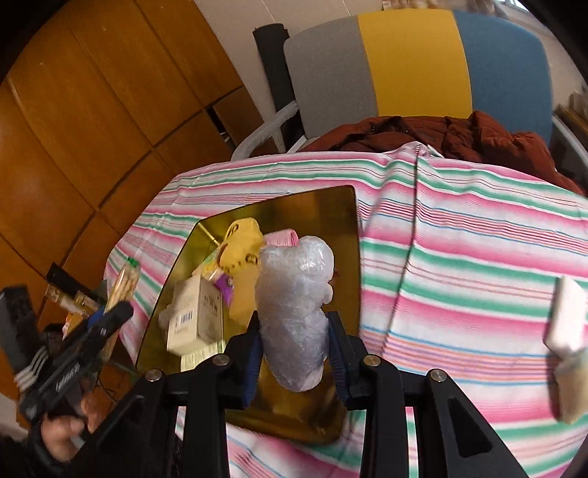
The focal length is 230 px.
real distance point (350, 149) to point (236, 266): 48.8 cm
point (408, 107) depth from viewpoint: 61.0 cm
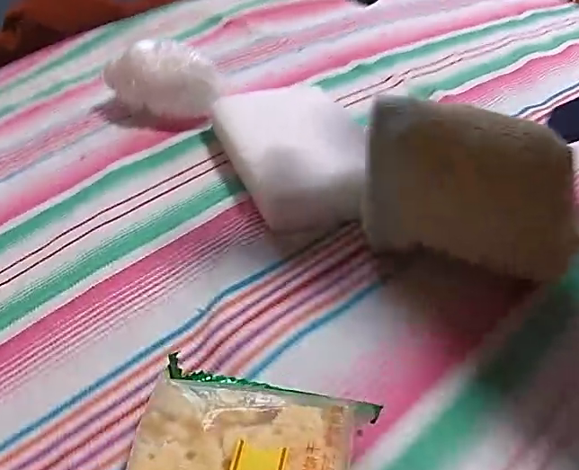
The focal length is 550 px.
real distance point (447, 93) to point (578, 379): 21.3 cm
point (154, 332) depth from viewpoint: 17.1 cm
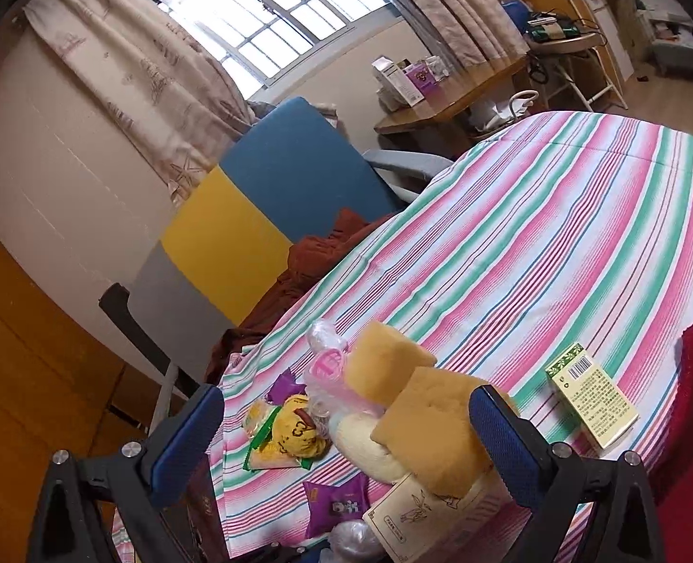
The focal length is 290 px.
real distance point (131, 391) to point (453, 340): 166.3 cm
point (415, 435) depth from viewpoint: 13.5 cm
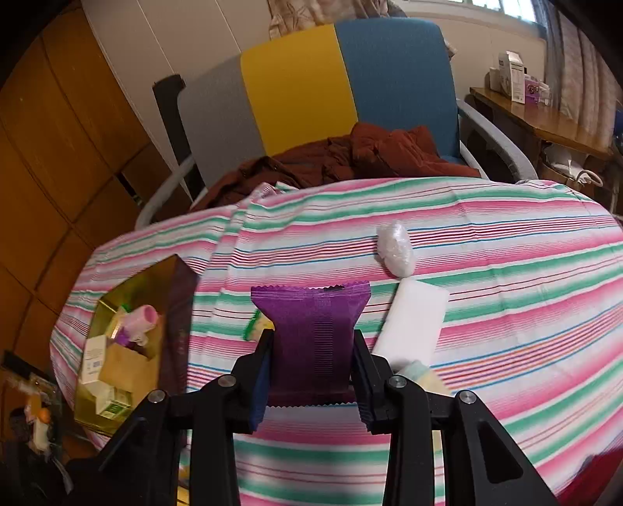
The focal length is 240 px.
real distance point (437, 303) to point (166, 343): 30.1 cm
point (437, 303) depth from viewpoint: 21.5 cm
